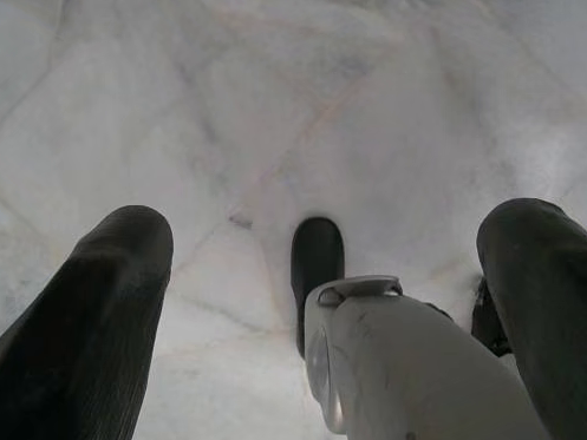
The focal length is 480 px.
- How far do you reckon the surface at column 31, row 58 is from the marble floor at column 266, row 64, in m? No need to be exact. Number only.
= 0.31
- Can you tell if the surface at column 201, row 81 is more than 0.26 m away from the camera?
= yes
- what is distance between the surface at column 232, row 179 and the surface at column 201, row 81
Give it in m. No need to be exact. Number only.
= 0.13
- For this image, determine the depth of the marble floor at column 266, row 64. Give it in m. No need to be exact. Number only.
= 0.60
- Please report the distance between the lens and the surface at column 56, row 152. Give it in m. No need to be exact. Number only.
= 0.62
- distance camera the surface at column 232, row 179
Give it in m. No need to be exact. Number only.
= 0.61
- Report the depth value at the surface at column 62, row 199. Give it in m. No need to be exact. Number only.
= 0.62
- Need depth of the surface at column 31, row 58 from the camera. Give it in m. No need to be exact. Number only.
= 0.61
